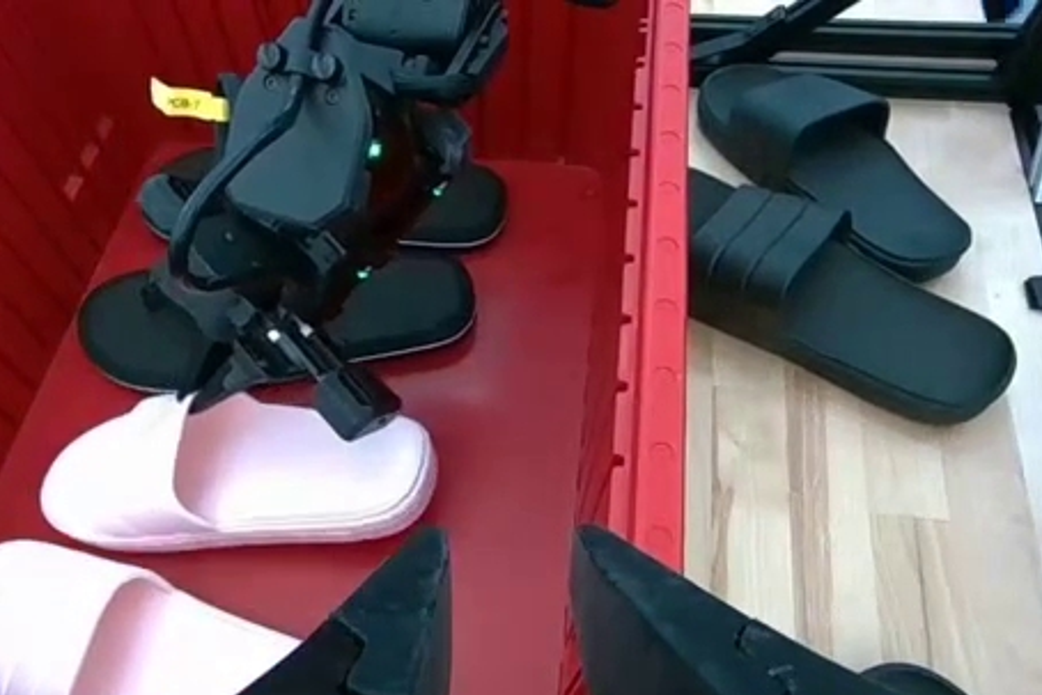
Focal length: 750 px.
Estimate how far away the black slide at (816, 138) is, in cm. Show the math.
Actual size ≈ 23.0 cm
Edge pixels: (715, 73), (969, 237)
Apparent size = √((969 − 715)² + (237 − 73)²) = 302 px
Distance = focal length × actual size ÷ apparent size = 750 × 23.0 ÷ 302 = 57.1 cm
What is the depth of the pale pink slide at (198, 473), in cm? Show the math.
Actual size ≈ 23.6 cm
Edge pixels: (49, 473), (434, 473)
Apparent size = 434 − 49 = 385 px
Distance = focal length × actual size ÷ apparent size = 750 × 23.6 ÷ 385 = 46.0 cm
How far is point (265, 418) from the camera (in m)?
0.469
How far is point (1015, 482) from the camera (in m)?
0.454
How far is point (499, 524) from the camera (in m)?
0.453
